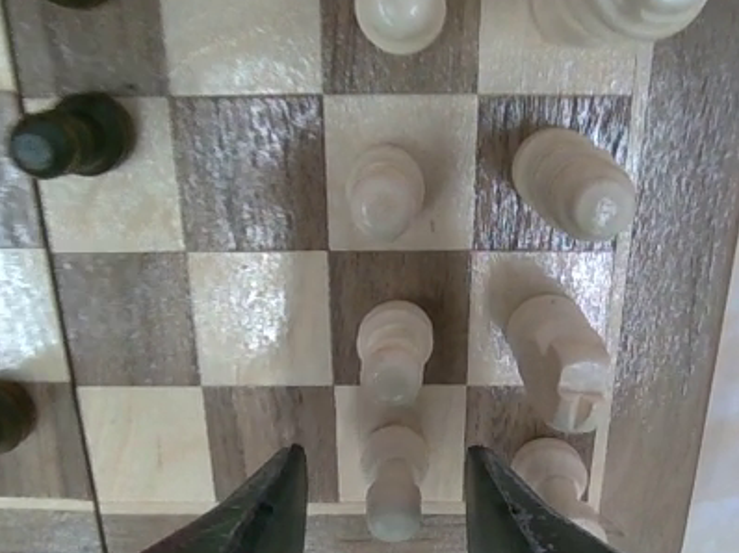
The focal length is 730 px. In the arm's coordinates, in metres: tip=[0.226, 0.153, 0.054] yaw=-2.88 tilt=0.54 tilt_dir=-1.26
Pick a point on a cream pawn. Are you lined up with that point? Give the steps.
Cream pawn: pixel (396, 485)
Where the gripper would land: (389, 427)
Gap right in the picture ~ 0.002 m
Gap up in the picture ~ -0.006 m
Picture right, in the arm's axes = (cos(yaw), sin(yaw)) = (cos(-2.88), sin(-2.88)) = (-0.966, -0.259)
Picture up, in the arm's axes = (-sin(yaw), cos(yaw)) = (0.259, -0.966)
Move = gap right * picture right + gap up * picture up = 0.002 * (-0.966, -0.259) + (-0.006) * (0.259, -0.966) = (-0.003, 0.005) m
Target = tip + move = (0.226, 0.153) + (-0.003, 0.005) = (0.223, 0.158) m
Length of the move = sqrt((-0.003)**2 + 0.005**2) = 0.006 m
Lined up (within 0.02 m)? 0.006 < 0.02, so yes
